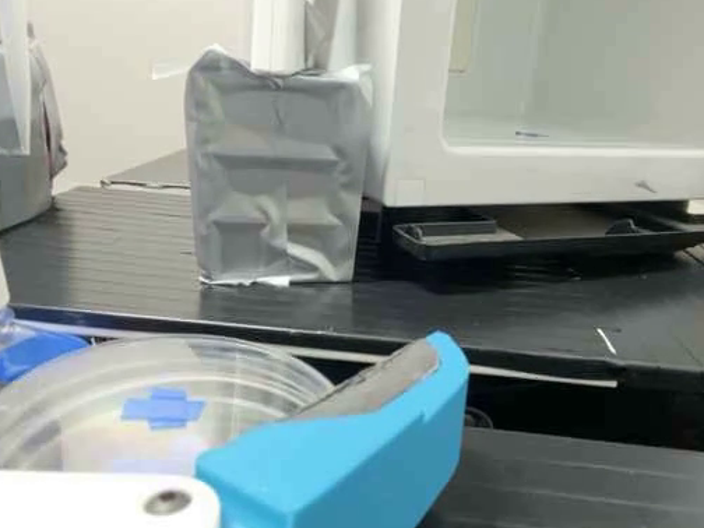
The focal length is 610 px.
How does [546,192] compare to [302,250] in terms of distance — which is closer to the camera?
[302,250]

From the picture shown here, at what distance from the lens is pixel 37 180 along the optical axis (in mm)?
444

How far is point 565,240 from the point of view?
360mm

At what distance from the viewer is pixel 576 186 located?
404mm

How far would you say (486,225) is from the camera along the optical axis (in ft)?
1.26

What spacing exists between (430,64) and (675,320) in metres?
0.19

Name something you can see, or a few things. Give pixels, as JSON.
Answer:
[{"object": "dish", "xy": [270, 369]}, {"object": "blue tape cross", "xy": [162, 409]}]

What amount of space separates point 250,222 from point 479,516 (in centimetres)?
21.4

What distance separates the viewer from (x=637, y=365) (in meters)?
0.27

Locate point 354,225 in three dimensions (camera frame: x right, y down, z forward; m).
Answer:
(0.001, -0.022, 0.341)

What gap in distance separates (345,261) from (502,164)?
11.7 centimetres

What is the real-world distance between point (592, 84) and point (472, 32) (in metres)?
0.14

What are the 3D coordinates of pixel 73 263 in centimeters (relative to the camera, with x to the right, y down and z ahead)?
(-16.4, 0.0, 36.5)

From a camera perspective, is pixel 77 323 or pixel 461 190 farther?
pixel 461 190

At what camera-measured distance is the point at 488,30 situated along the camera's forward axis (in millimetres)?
650

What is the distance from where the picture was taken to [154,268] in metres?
0.36

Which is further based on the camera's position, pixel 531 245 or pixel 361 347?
pixel 531 245

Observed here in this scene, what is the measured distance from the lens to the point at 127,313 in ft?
0.99
